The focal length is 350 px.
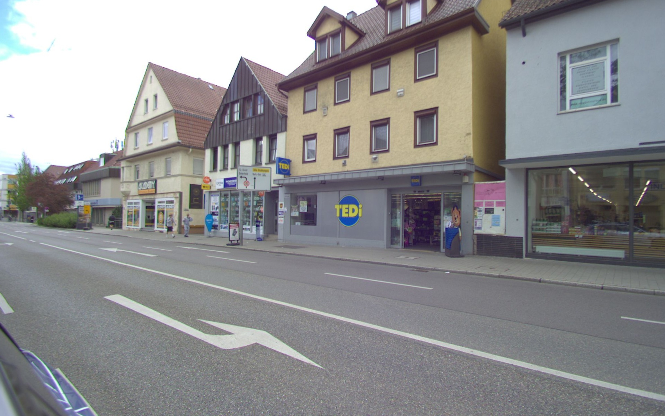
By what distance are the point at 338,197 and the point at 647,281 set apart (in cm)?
1157

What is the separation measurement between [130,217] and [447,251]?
33.9 metres

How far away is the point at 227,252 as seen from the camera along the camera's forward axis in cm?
1532

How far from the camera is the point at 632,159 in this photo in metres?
10.1

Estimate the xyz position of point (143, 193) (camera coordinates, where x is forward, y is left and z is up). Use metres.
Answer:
(32.51, 17.32, 1.16)

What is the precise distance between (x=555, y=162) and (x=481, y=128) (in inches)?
136

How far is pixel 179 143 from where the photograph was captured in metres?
27.6

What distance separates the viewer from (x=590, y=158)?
390 inches

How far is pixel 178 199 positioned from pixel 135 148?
11.0 m

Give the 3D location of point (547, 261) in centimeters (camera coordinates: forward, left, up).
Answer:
(1100, -700, -168)

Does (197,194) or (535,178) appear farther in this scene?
(197,194)

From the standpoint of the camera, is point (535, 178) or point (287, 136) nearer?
point (535, 178)

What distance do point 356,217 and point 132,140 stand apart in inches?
1149

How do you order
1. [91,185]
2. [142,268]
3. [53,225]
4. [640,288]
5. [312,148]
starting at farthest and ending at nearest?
[91,185] > [53,225] > [312,148] > [142,268] > [640,288]

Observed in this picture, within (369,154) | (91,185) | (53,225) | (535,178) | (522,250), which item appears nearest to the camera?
(522,250)

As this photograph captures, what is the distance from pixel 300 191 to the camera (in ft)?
61.6

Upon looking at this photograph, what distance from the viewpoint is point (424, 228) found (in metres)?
18.6

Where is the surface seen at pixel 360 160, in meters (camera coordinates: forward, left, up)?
(16.30, -1.56, 2.12)

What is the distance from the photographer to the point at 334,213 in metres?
17.2

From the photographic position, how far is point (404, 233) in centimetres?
1507

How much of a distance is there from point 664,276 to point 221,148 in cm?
2305

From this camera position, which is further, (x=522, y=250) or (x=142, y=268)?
(x=522, y=250)

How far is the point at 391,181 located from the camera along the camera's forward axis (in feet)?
49.4
